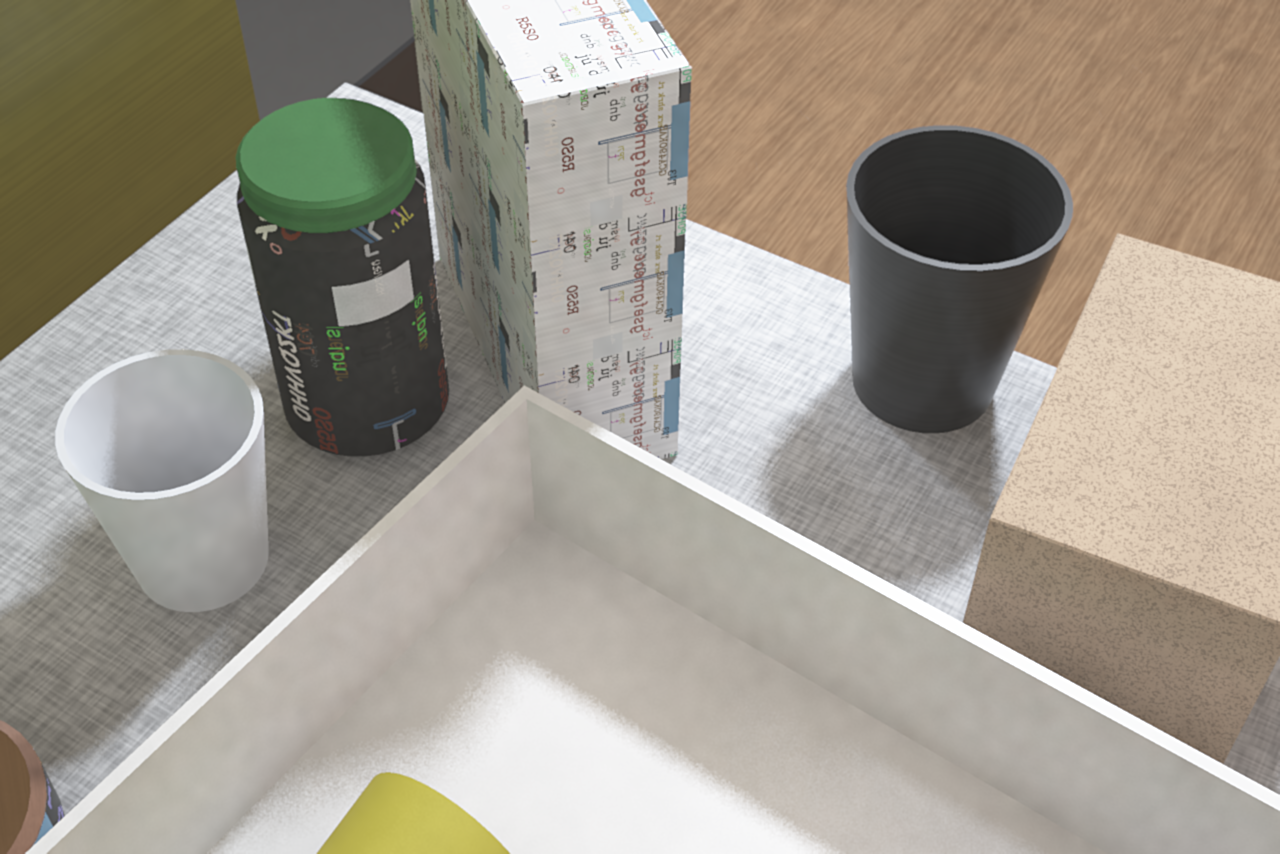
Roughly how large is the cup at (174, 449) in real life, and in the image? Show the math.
True size ≈ 10.0 cm
Endpoints: (118, 362), (258, 579)
Size in pixels = √((258 - 118)² + (579 - 362)²) = 258 px
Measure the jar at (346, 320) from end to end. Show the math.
True size ≈ 14.8 cm
Endpoints: (320, 98), (362, 456)
Size in pixels = √((362 - 320)² + (456 - 98)²) = 360 px
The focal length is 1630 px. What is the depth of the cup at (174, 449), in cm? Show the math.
Depth = focal length × true size / size in pixels = 1630 × 10.0 / 258 = 63.2 cm
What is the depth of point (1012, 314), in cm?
64.5
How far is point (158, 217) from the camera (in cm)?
90.9
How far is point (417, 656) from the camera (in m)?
0.619
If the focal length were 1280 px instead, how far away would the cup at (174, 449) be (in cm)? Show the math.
Depth = focal length × true size / size in pixels = 1280 × 10.0 / 258 = 49.6 cm
